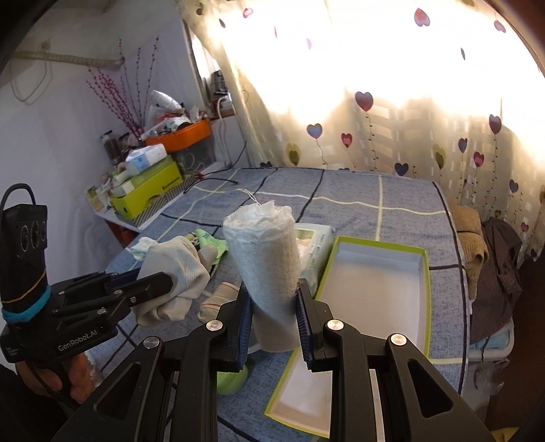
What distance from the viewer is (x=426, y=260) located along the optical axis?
0.250 meters

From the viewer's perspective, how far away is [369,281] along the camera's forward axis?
287 millimetres

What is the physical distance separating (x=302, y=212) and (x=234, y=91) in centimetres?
45.1

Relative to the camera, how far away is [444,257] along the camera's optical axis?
0.869 ft

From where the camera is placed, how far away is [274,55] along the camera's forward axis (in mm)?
479

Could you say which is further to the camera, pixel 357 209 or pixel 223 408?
pixel 357 209

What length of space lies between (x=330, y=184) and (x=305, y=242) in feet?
0.965

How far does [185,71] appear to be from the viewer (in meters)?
0.653

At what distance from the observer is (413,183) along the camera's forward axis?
45.2cm

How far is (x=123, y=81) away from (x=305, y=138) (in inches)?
41.26

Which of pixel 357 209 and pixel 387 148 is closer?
pixel 357 209

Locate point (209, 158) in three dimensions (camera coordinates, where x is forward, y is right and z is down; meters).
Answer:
(0.885, -0.285, -0.333)

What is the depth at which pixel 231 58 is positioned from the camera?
481 millimetres

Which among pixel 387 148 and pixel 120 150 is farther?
pixel 120 150

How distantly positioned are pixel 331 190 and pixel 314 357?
47.6 cm

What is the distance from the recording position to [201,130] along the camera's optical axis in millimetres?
758

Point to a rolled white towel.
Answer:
(265,272)

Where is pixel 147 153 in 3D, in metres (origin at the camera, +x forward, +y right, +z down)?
(0.609, -0.440, -0.273)
